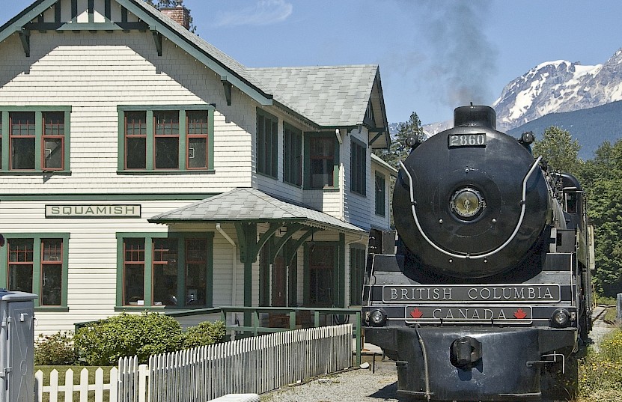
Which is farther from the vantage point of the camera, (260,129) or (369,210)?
(369,210)

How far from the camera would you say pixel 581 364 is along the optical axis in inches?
559

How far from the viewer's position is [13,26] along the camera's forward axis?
21.3 m

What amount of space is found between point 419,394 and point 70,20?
1457 cm

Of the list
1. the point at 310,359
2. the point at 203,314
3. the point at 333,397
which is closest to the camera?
the point at 333,397

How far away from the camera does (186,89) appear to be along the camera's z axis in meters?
21.6

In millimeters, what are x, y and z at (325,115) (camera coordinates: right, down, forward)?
(411, -2345, 25562)

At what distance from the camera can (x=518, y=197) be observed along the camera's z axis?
10.7 meters

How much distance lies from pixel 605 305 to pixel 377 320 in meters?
38.7

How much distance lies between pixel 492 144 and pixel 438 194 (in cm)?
85

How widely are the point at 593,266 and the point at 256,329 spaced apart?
7317 millimetres

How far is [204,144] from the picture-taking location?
21.5 meters

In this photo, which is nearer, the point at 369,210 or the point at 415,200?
the point at 415,200

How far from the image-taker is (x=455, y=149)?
436 inches

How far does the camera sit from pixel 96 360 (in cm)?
1636

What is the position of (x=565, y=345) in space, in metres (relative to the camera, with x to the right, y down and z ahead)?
(2.84, 1.61, 10.39)

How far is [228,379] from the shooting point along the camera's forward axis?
13.0m

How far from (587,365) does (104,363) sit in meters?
8.22

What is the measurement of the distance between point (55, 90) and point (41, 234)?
340 cm

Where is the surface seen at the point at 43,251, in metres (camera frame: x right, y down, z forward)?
(-6.19, 1.16, 21.48)

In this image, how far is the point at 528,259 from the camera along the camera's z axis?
11.1 m

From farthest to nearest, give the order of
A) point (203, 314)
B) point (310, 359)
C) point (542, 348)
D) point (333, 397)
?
point (203, 314) → point (310, 359) → point (333, 397) → point (542, 348)
